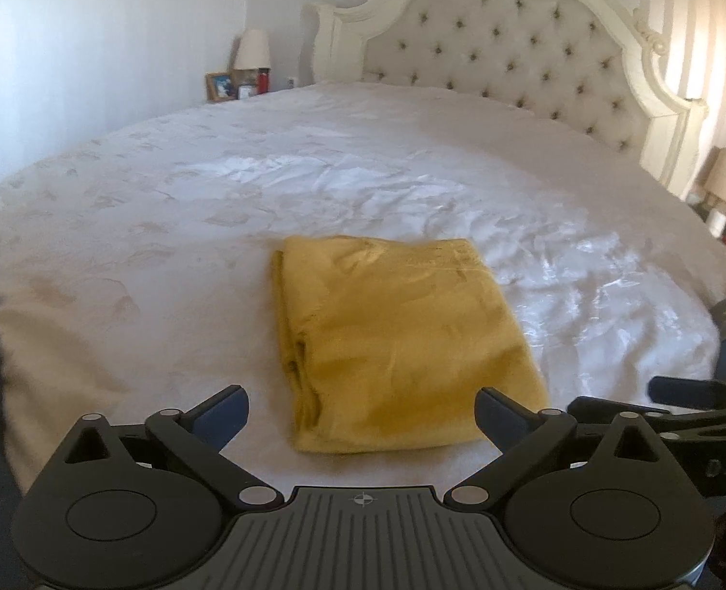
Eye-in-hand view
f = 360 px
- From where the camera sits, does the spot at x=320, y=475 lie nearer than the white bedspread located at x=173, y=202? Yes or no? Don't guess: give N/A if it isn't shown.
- Yes
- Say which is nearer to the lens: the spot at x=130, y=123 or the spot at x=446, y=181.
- The closer one is the spot at x=446, y=181.
